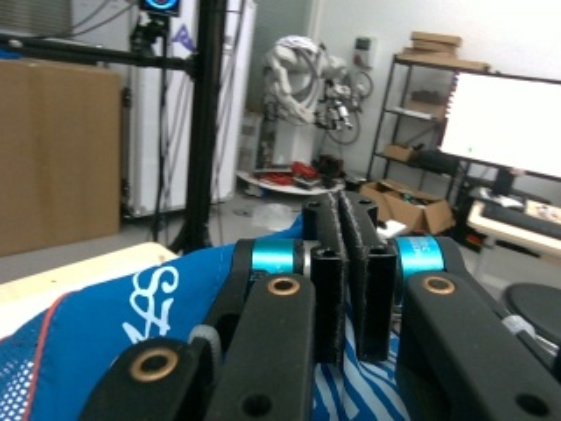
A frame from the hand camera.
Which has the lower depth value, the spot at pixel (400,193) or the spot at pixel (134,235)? the spot at pixel (134,235)
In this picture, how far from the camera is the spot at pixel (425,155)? 3.02 m
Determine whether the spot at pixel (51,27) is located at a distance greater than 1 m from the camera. yes
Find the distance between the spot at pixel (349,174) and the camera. 3.59 m
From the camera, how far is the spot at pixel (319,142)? 3.69 m
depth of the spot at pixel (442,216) 2.69 m
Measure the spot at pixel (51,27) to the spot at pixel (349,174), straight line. 2.52 m
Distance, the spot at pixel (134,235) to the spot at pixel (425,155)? 2.23 m
